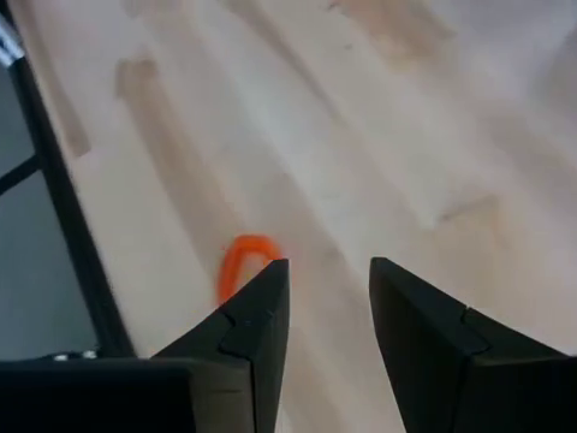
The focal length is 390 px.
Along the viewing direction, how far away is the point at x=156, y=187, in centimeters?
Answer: 27.2
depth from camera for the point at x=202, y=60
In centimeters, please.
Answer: 29.0
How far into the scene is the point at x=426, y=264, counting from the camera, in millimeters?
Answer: 212
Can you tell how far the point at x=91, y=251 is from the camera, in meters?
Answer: 0.270
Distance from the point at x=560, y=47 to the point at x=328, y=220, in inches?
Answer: 6.6
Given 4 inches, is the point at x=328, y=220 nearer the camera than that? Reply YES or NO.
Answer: NO
